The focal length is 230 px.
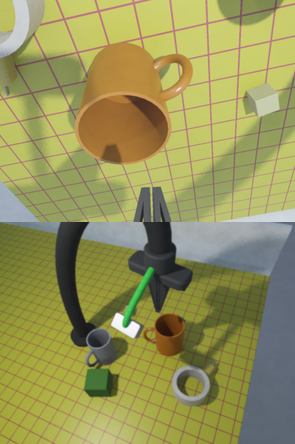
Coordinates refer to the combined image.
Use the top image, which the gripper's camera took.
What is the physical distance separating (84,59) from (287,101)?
11.42 inches

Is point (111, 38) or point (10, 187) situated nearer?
point (111, 38)

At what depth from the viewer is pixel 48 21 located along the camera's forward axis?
246 mm

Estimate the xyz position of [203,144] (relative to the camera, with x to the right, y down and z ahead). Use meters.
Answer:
(0.091, 0.054, 0.375)

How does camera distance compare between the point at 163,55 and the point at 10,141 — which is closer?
the point at 163,55

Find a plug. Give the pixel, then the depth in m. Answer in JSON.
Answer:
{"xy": [2, 73], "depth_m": 0.248}

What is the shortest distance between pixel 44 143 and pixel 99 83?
0.20m

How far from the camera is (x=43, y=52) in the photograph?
26.6cm

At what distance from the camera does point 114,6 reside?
0.24 m

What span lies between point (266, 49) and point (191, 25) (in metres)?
0.10

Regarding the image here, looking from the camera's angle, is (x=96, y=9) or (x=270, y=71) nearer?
(x=96, y=9)

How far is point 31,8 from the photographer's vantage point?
0.20 meters

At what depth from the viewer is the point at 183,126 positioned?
349mm

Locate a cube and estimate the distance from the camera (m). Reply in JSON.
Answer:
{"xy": [263, 99], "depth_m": 0.294}

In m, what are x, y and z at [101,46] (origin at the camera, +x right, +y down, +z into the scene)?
(-0.054, -0.074, 0.267)

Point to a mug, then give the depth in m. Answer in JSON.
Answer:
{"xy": [127, 116], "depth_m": 0.288}

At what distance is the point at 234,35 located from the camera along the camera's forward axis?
27.1cm

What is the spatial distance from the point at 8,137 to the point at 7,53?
0.17 meters

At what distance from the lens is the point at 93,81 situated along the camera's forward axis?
0.21m

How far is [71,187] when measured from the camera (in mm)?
415
